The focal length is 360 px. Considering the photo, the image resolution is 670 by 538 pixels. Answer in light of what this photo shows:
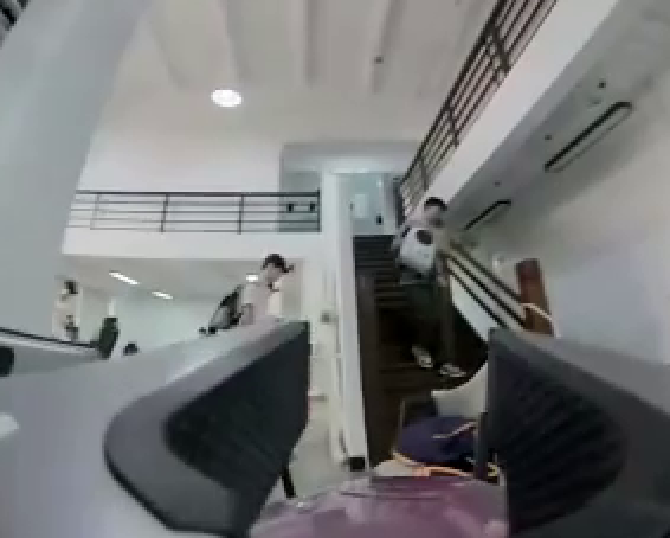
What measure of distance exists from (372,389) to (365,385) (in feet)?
0.188

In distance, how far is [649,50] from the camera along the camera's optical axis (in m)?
1.732

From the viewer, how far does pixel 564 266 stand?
368.8 centimetres

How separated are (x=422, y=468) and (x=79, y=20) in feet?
4.870

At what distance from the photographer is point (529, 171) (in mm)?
3706

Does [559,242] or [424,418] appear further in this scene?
[559,242]

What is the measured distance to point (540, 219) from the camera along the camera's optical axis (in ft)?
13.102

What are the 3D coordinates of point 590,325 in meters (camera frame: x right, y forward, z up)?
(2.699, 3.395, -0.785)

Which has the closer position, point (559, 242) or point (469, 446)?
point (469, 446)

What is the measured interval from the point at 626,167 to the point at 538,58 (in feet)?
5.020

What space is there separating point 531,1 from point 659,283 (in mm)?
2751

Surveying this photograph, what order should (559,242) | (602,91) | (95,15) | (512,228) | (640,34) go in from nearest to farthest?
(95,15) → (640,34) → (602,91) → (559,242) → (512,228)

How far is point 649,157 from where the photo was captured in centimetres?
228.2

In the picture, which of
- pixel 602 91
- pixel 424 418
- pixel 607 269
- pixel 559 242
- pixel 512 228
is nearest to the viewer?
pixel 424 418

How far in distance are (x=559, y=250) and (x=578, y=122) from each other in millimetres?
1606

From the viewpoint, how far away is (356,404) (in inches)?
96.95

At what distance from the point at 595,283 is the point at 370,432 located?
272.5 centimetres

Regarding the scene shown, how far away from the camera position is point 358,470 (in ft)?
7.870

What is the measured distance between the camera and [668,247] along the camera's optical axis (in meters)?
2.279

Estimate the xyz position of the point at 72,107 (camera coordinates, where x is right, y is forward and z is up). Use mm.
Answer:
(-676, 753, 345)

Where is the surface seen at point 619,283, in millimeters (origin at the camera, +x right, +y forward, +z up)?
(2723, 2914, -317)

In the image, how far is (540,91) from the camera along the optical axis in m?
2.058

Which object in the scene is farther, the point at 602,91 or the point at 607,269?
the point at 607,269
